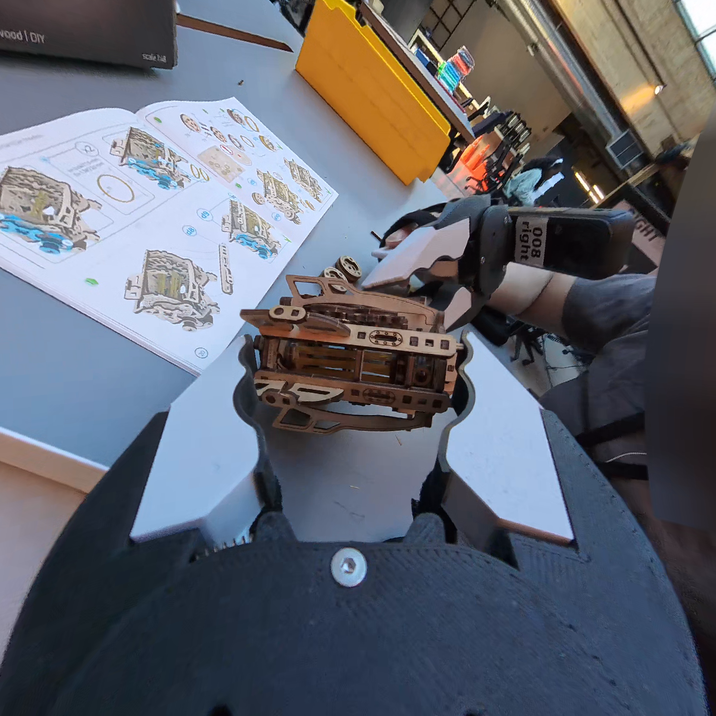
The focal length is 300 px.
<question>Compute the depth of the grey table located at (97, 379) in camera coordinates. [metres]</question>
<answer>Looks like 0.125 metres.</answer>
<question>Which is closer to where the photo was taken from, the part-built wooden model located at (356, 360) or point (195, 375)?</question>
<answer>The part-built wooden model located at (356, 360) is closer to the camera.</answer>
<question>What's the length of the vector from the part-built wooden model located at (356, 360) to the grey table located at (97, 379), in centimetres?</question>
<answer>I'd say 10.8 centimetres.</answer>
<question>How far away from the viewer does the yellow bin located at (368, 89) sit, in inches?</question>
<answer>About 19.2 inches from the camera.</answer>
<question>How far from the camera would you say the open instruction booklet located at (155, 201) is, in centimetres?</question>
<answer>The depth is 18.4 centimetres.</answer>
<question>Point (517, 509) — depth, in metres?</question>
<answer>Point (517, 509) sits about 0.062 metres away.</answer>
